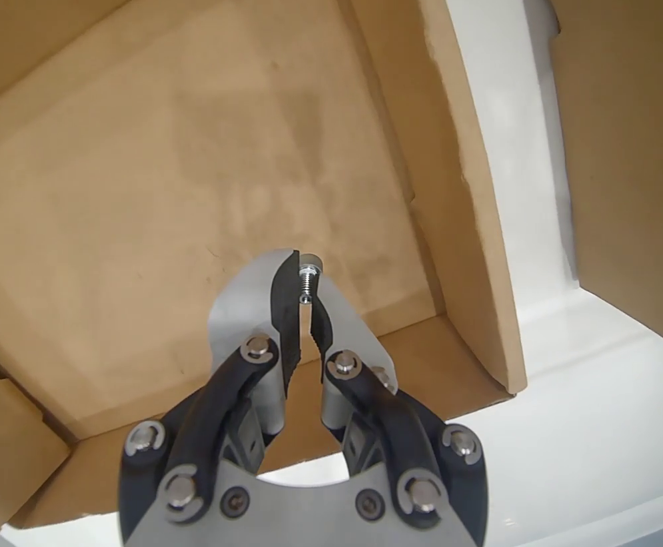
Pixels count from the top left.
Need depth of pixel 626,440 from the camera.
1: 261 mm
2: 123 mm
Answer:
1
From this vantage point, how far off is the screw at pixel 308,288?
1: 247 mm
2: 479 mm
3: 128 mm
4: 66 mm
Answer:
3
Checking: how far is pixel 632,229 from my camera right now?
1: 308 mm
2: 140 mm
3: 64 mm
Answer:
2
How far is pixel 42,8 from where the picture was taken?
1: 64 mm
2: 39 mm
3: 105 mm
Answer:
3
